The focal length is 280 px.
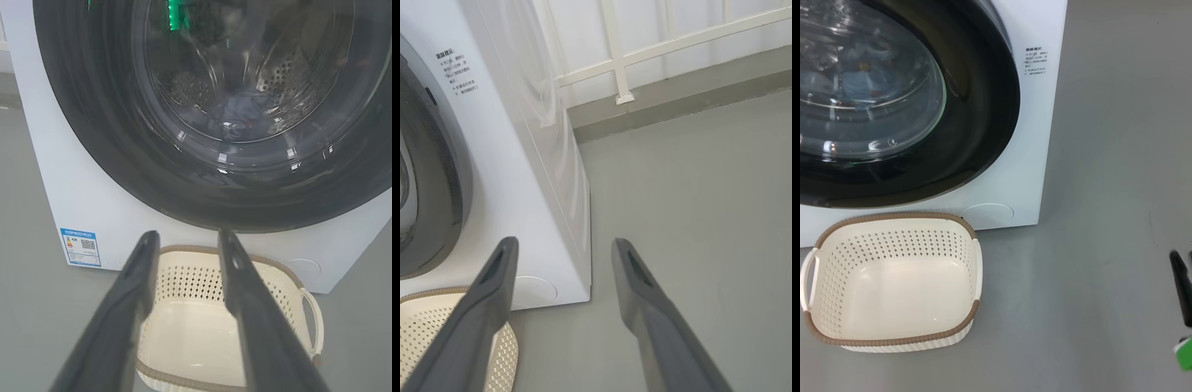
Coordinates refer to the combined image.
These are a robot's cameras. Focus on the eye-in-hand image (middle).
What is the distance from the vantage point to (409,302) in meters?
0.507

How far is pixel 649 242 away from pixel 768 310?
0.240 meters

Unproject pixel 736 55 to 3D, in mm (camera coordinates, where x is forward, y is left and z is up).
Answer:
(1132, -527, 532)

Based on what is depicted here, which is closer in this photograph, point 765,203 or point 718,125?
point 765,203

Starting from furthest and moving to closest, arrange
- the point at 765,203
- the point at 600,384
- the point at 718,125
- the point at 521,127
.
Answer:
the point at 718,125
the point at 765,203
the point at 600,384
the point at 521,127

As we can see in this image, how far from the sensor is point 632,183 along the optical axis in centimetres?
82.8

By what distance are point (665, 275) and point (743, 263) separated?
0.447 ft

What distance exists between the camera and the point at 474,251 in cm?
44.8

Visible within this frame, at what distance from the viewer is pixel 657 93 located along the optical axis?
1.104m

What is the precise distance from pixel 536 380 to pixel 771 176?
0.662m

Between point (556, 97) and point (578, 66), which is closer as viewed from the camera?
point (556, 97)

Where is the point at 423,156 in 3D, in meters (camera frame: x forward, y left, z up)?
(0.292, 0.192, 0.044)

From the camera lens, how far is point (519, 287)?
0.506m

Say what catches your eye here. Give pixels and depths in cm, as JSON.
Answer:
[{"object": "raised grey curb", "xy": [735, 79], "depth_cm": 103.1}, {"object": "white railing", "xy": [617, 56], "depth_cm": 100.6}]

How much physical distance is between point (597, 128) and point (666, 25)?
41.1 cm

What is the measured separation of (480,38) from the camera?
0.280 meters

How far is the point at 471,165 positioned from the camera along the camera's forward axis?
1.150 feet

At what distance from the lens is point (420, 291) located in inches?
20.18
